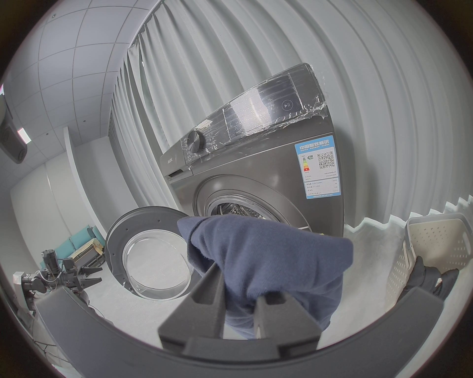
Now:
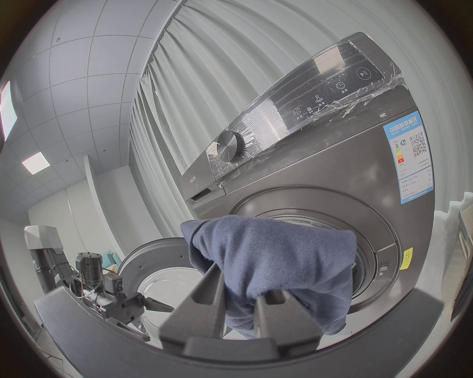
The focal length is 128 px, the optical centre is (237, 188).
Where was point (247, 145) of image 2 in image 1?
[207, 143]
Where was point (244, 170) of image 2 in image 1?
[205, 160]
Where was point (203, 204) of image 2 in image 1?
[178, 180]
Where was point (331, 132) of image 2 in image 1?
[256, 144]
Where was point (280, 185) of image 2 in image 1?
[227, 173]
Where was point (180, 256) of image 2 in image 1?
[158, 220]
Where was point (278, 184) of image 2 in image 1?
[225, 172]
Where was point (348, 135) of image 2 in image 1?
[267, 148]
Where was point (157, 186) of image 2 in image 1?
[137, 159]
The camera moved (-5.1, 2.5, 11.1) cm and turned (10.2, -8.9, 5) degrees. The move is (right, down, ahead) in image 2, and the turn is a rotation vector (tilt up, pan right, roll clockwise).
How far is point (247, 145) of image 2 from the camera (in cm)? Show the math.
In image 1: (207, 143)
Lens distortion: small
Corrected for the turn = (207, 143) rotated by (-10.2, 8.9, -5) degrees = (226, 170)
Disparity in y = 170 - 145 = 25 px
Pixels from centre = 170 - 188 = -18 px
Depth = (focal length · move down - pixels from centre · move ahead) / disparity = (128 · 2.5 - (-18) · 11.1) / 25 = (320 - (-199.8)) / 25 = 519.8 / 25 = 20.8 cm
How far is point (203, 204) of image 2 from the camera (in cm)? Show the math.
In image 1: (178, 180)
Lens distortion: small
Corrected for the turn = (178, 180) rotated by (-10.2, 8.9, -5) degrees = (201, 207)
Disparity in y = 207 - 204 = 3 px, too small to triangulate
Depth by eye ≈ 39.0 cm
